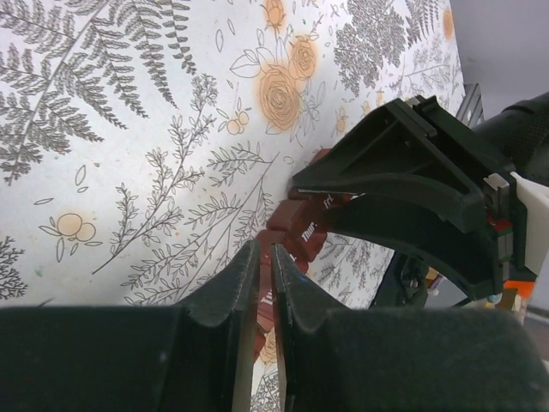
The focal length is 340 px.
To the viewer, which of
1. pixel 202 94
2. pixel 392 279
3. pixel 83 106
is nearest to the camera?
pixel 83 106

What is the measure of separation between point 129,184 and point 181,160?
1.23 inches

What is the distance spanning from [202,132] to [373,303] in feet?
0.884

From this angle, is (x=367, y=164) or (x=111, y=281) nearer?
(x=111, y=281)

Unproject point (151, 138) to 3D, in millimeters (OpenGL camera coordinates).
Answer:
(-59, 35, -169)

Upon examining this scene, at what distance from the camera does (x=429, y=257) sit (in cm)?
20.8

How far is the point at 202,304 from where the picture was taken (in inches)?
3.12

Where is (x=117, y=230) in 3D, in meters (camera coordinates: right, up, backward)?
(-0.072, -0.010, -0.160)

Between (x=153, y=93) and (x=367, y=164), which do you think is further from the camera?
(x=367, y=164)

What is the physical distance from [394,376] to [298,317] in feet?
0.124

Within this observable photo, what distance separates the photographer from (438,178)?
0.543 ft

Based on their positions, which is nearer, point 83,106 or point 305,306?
point 305,306

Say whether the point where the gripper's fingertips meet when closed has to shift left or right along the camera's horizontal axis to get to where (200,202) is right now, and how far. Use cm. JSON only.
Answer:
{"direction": "left", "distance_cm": 3.7}

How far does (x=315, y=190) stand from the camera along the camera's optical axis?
0.222 m

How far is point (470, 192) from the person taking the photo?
0.471 ft

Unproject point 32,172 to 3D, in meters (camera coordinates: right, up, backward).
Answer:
(-0.095, 0.015, -0.134)

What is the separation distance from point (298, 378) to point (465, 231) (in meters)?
0.127

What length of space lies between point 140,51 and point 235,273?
0.123 metres

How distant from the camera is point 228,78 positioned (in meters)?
0.200

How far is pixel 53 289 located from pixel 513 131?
0.234 meters

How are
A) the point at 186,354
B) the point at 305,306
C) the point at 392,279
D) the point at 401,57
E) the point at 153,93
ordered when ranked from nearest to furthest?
the point at 186,354 → the point at 305,306 → the point at 153,93 → the point at 401,57 → the point at 392,279

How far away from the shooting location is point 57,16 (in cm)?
13.6

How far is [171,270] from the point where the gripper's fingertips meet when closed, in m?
0.063

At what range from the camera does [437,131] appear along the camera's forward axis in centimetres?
18.9

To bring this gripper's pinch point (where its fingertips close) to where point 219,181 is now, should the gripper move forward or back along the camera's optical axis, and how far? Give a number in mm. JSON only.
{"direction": "forward", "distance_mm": 52}

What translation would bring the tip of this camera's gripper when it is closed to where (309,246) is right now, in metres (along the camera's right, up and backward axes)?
(0.029, -0.007, -0.079)

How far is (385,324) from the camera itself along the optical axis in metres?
0.033
